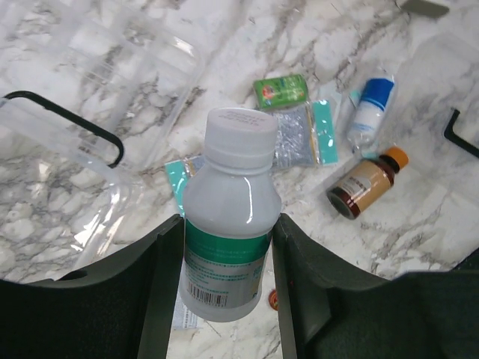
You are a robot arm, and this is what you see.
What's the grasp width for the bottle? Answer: 1.6 in
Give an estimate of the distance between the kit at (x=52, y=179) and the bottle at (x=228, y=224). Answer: 11.5 in
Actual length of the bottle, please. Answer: 4.0 in
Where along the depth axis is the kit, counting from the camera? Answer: 12.7 in
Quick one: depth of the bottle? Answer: 4.6 in
